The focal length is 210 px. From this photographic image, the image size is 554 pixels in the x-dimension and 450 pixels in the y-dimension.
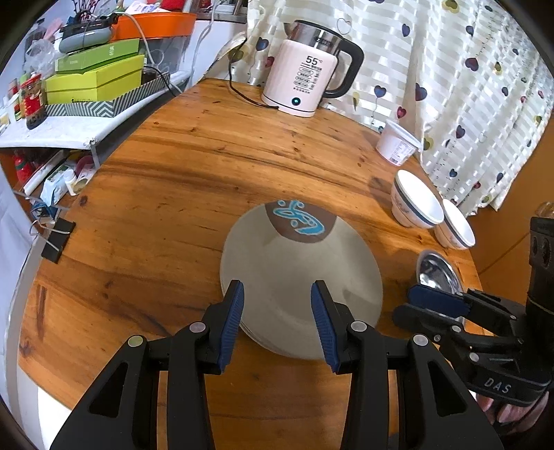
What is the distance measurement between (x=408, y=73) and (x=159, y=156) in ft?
2.576

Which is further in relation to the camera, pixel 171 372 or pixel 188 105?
pixel 188 105

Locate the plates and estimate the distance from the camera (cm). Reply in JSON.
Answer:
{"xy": [301, 277], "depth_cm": 17.4}

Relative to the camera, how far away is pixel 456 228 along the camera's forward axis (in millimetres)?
275

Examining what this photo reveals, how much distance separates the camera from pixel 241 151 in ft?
0.973

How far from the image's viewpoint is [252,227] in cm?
18.0

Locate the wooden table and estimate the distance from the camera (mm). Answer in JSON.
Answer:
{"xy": [166, 194], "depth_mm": 213}

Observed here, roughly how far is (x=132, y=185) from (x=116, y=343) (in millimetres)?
173

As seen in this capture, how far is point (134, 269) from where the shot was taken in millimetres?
156

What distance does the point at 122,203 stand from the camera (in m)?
0.187

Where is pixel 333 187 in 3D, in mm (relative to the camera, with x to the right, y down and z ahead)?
(89, -67, 311)

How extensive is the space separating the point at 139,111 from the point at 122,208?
1.056 ft

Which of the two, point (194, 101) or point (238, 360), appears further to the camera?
point (194, 101)

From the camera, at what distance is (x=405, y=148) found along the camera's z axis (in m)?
0.422

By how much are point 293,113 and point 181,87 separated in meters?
0.371

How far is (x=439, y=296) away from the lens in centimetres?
13.2

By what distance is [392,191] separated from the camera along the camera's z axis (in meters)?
0.299

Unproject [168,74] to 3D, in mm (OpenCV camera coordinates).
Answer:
(-272, -400, 376)

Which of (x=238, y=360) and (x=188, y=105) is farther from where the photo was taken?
(x=188, y=105)
